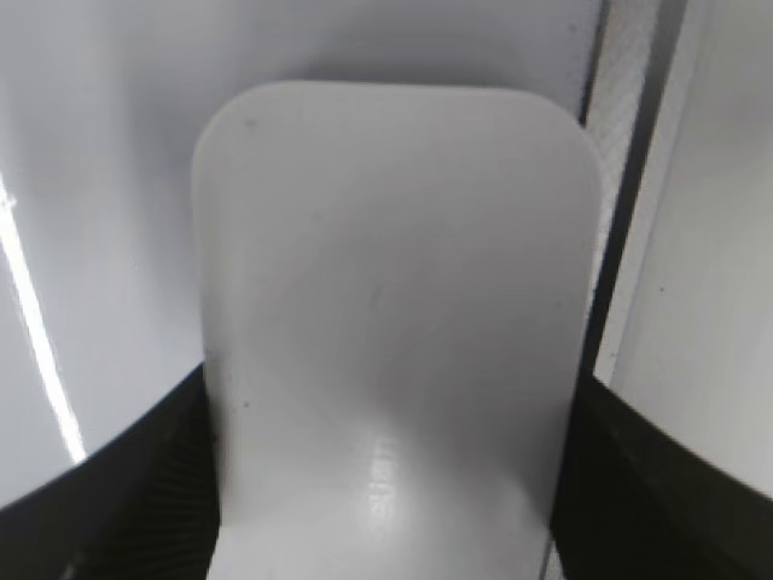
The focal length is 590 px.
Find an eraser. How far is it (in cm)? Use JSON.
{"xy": [399, 216], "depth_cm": 8.7}
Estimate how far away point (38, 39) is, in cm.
10.9
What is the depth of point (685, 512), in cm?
6.9
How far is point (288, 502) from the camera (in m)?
0.100
